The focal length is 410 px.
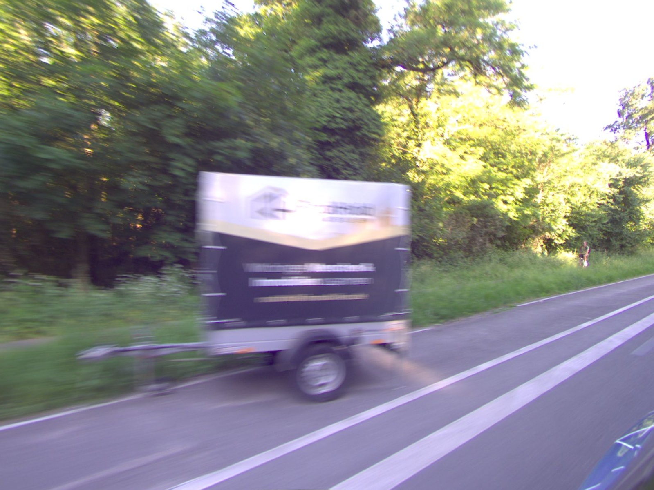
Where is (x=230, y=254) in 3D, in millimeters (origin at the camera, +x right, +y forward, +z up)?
(-924, 3814, -82)

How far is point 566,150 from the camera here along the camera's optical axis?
27.4m

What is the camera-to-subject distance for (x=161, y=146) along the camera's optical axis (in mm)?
8718

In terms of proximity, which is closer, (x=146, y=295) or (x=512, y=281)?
(x=146, y=295)

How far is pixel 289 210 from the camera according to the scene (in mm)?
4042

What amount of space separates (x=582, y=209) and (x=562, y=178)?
93.9 inches

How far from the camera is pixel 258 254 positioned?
390 cm

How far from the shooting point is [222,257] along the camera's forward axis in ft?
12.3

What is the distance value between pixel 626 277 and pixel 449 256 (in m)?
7.64

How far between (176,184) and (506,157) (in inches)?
876

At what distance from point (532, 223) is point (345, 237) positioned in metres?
27.3

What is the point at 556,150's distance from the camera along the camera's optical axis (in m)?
28.2

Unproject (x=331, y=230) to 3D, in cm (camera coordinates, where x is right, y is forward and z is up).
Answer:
(4, 421, 14)

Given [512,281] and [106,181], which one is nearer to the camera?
[106,181]

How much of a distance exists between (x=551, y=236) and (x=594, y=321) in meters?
22.9

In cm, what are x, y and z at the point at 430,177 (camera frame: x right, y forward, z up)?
(541, 2175, 342)

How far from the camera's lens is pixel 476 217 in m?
19.8

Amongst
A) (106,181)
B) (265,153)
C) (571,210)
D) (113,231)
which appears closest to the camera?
(106,181)

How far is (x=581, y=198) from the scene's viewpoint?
28905mm

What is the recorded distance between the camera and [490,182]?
71.1 ft

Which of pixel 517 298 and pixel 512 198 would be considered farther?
pixel 512 198

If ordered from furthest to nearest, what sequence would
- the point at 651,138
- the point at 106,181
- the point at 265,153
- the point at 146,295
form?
1. the point at 651,138
2. the point at 265,153
3. the point at 106,181
4. the point at 146,295

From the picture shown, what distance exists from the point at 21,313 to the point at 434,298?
27.2 feet
